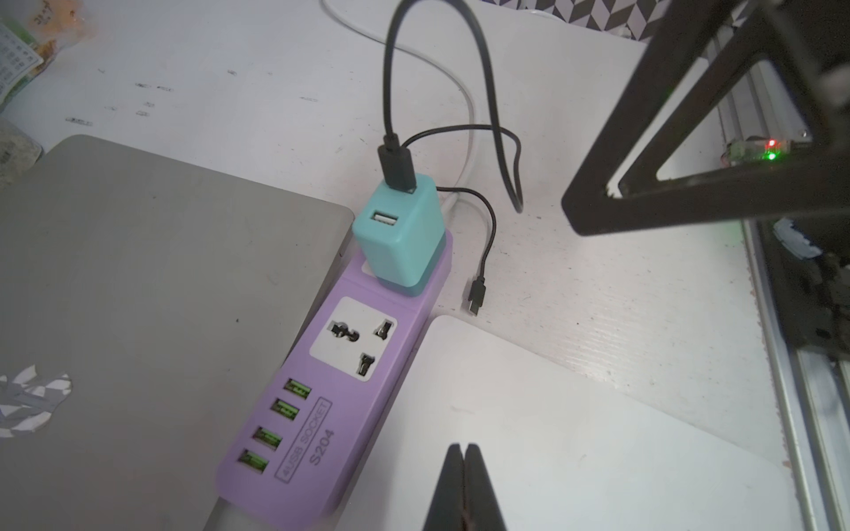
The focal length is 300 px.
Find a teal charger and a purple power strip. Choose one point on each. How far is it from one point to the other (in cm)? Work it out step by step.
Teal charger: at (399, 227), depth ≈ 12.6 cm
Purple power strip: at (293, 493), depth ≈ 12.6 cm
Difference across the image ≈ 11.5 cm
Depth difference = 12.6 - 12.6 = 0.0 cm
Total distance = √(difference across the image² + depth difference²) = √(11.5² + 0.0²) = 11.5 cm
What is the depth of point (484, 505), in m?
0.07
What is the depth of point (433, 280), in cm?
16.6
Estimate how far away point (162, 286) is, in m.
0.17
